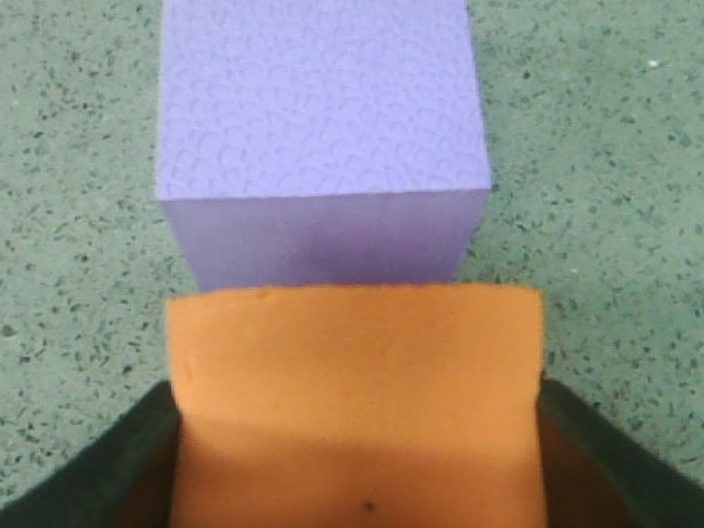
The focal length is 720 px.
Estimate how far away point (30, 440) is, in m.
0.169
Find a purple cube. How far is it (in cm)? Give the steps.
Location: (323, 151)
Edge pixels: (160, 115), (480, 115)
Size in the image = 480 − 160 = 320 px
Actual size ≈ 5.9 cm
Distance = focal length × actual size / size in the image = 720 × 5.9 / 320 = 13.3 cm
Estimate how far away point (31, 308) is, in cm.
18.1
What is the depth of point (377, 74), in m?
0.139
